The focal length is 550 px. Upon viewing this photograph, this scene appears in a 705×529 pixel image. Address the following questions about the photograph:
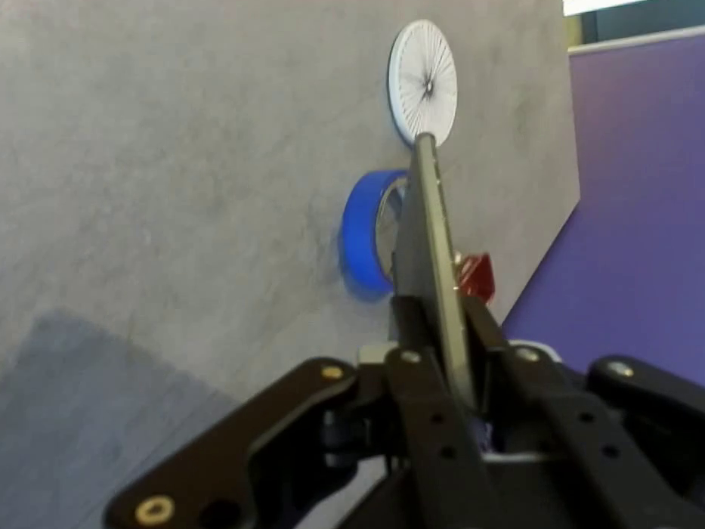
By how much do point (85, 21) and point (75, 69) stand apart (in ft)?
0.07

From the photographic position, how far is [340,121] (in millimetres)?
390

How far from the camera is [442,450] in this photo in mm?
89

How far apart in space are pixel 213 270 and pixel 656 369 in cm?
23.7

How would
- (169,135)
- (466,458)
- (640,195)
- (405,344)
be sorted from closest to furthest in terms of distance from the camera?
(466,458), (405,344), (169,135), (640,195)

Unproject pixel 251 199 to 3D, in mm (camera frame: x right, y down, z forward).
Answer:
(-60, -38, 328)

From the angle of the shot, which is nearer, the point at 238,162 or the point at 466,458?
the point at 466,458

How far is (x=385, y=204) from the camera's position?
0.40m

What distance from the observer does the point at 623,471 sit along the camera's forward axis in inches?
3.30

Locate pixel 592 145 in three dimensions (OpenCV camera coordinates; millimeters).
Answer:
(374, -186, 878)

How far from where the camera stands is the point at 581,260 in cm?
79.1

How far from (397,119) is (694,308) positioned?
1.607ft

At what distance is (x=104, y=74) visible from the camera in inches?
9.89

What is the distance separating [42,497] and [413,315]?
201 millimetres

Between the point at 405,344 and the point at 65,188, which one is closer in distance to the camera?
the point at 405,344

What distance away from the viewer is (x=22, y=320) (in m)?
0.23

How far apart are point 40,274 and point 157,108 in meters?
0.10

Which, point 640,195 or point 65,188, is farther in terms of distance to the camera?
point 640,195

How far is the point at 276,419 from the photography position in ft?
0.34

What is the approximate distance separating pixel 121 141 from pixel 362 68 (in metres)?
0.20

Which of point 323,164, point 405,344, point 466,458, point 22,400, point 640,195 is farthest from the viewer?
point 640,195

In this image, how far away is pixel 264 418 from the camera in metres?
0.10

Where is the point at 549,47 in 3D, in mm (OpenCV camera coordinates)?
(251, -278, 719)
